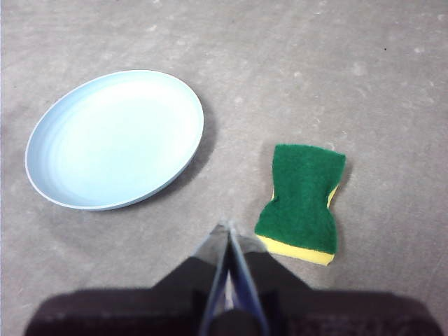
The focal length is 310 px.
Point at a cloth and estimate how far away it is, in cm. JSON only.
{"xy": [303, 202], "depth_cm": 27.0}
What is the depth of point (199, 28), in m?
0.491
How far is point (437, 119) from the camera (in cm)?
34.5
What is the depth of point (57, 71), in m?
0.467
